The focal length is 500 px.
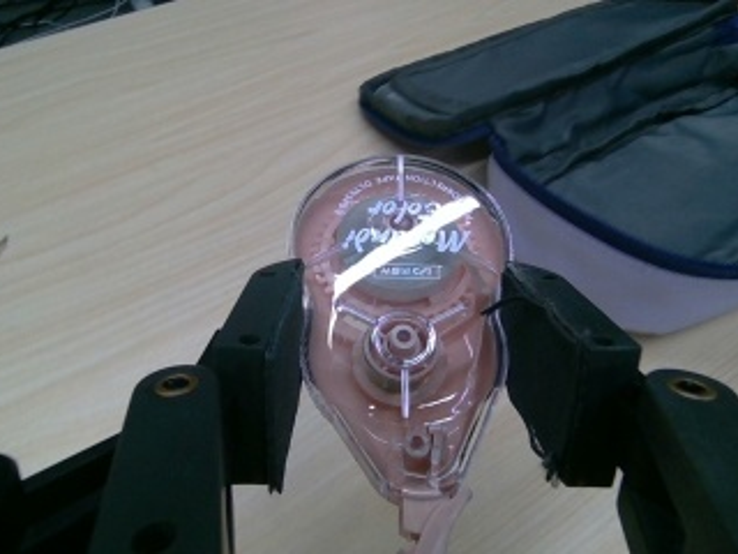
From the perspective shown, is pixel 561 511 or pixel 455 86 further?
pixel 455 86

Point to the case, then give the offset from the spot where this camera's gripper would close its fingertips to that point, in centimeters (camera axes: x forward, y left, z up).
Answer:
(667,174), offset (14.1, -14.4, 6.0)

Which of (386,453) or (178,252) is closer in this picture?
(386,453)

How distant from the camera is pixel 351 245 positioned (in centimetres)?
10.2

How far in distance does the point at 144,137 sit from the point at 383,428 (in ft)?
0.917

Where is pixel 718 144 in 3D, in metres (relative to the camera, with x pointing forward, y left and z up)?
(0.267, -0.186, 0.071)

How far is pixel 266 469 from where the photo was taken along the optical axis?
7.4 cm

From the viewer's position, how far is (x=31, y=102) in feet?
1.081

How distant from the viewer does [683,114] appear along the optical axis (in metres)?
0.283

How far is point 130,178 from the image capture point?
0.279m

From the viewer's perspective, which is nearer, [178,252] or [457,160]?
[178,252]

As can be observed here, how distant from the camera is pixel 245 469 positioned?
0.242 feet

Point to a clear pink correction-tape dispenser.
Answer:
[402,347]

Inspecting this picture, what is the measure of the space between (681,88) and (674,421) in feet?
0.981

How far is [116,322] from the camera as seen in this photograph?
0.220 metres

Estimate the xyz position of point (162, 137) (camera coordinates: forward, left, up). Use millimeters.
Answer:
(302, 126, 85)

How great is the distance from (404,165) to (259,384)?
0.065 metres

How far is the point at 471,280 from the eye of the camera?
0.322 feet

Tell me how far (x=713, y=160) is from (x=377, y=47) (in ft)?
0.738
